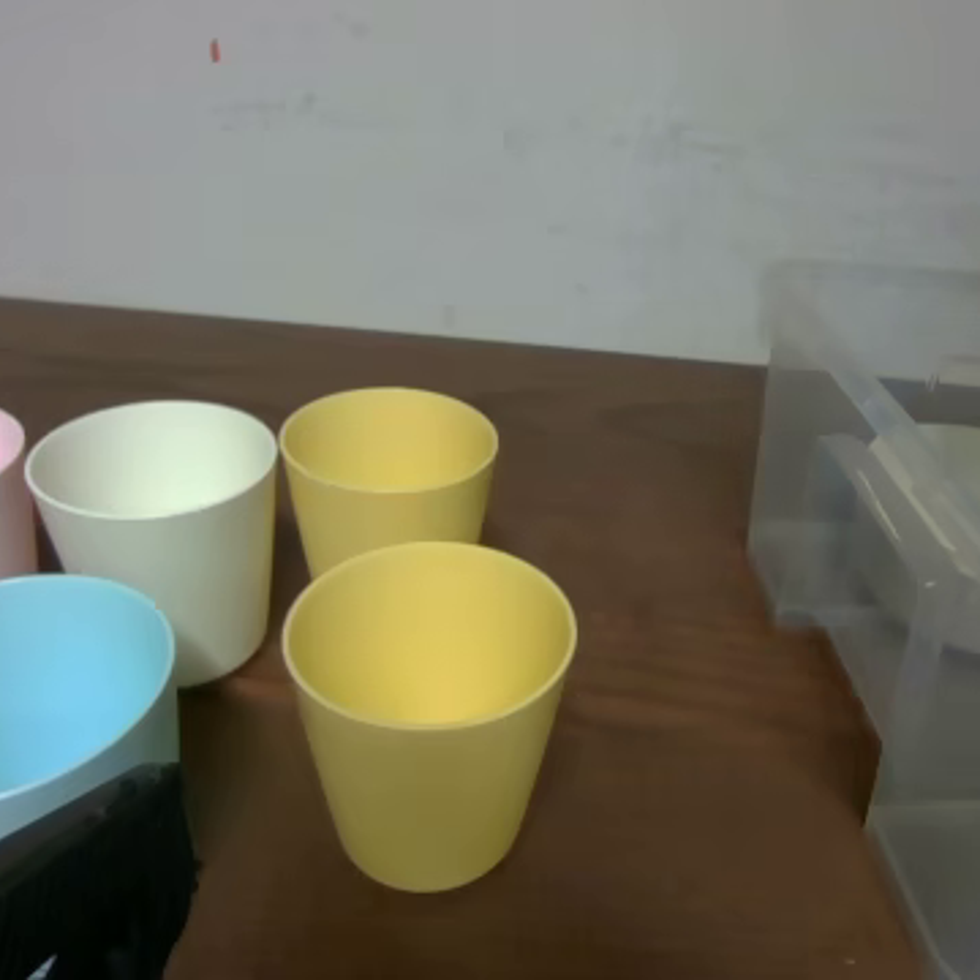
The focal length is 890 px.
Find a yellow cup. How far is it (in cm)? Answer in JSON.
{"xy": [431, 630], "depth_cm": 27.2}
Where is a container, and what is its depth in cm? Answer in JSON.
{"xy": [907, 349], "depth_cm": 39.4}
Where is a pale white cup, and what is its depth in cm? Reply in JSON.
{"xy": [151, 475], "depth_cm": 32.5}
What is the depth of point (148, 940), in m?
0.09
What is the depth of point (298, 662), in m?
0.23
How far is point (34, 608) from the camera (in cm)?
23.6
